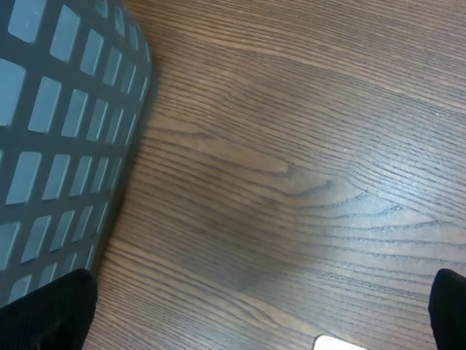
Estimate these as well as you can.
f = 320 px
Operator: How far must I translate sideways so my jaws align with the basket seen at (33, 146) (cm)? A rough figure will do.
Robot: It's 11 cm left.
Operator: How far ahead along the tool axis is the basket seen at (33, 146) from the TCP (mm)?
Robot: 70 mm more.
